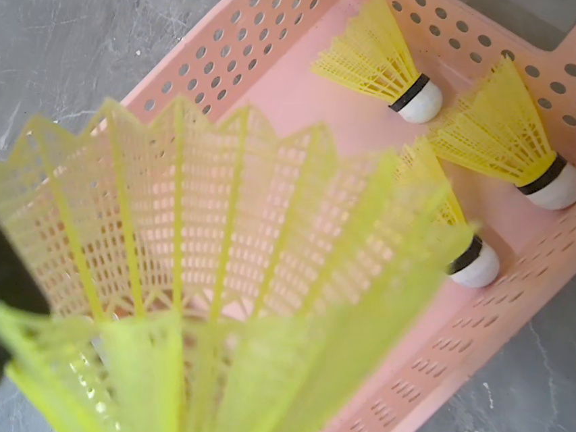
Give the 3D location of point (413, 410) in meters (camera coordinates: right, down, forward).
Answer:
(0.047, 0.074, 0.214)

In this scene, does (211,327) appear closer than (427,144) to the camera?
Yes

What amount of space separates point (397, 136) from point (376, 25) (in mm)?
69

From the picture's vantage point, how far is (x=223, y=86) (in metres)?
0.317

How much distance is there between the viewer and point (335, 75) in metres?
0.308

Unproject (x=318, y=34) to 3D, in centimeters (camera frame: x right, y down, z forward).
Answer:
(1.9, -12.6, 34.9)

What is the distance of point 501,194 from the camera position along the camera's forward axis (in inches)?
12.36

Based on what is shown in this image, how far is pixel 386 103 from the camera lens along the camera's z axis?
0.329 meters

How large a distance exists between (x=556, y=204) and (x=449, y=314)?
0.079m

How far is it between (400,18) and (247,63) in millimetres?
105

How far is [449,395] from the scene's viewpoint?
0.215 metres

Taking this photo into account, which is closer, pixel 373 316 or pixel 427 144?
pixel 373 316

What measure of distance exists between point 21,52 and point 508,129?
0.384 metres

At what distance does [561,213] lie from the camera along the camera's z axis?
30.7 cm

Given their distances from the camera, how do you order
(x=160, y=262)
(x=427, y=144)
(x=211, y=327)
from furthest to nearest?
(x=427, y=144) > (x=160, y=262) > (x=211, y=327)

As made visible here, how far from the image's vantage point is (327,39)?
0.347 meters

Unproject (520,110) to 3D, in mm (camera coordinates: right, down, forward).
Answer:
(120, -55, 288)

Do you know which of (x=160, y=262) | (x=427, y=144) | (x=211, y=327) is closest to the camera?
(x=211, y=327)

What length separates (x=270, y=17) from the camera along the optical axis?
0.307 metres

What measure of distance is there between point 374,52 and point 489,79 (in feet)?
0.202

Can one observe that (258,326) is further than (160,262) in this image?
No

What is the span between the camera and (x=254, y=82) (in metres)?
0.341

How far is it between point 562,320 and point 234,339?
0.964 feet
